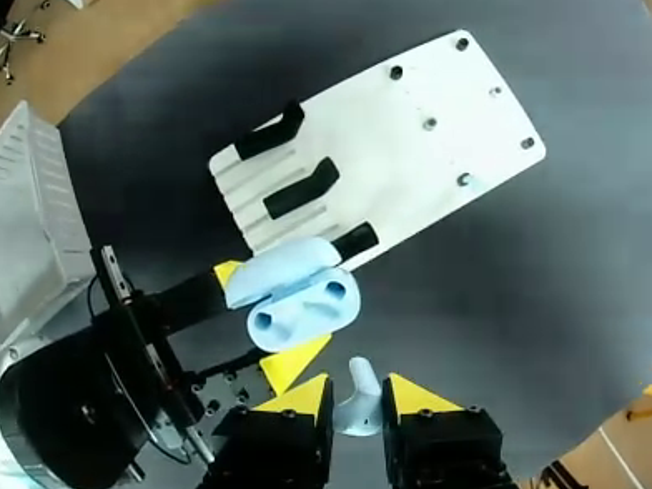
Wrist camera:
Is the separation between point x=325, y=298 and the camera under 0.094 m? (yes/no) no
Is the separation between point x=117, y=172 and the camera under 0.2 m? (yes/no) no
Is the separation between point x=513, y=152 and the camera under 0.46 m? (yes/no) yes
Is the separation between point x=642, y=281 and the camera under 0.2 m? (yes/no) no
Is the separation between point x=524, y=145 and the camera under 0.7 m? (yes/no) yes
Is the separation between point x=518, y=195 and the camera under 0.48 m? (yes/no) yes
